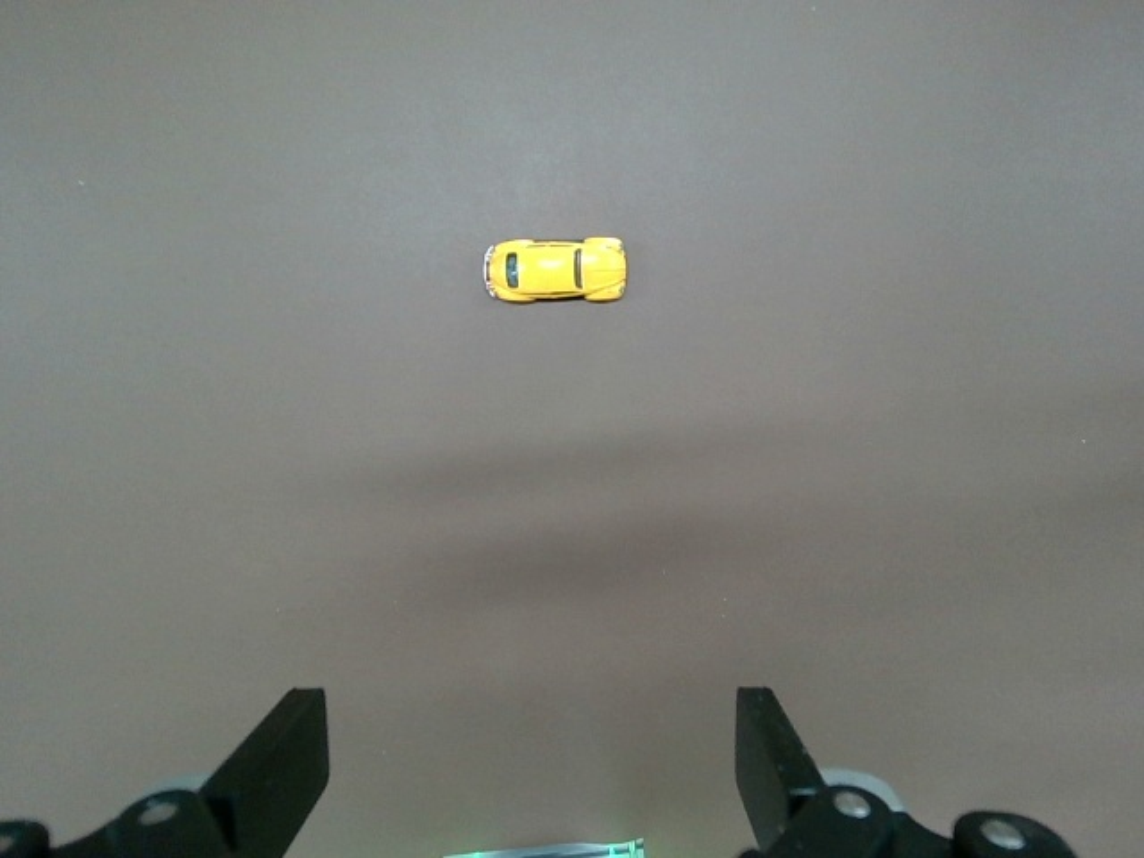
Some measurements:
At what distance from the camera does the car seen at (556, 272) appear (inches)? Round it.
20 in

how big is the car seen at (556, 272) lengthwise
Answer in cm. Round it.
11 cm

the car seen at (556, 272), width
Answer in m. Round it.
0.04 m

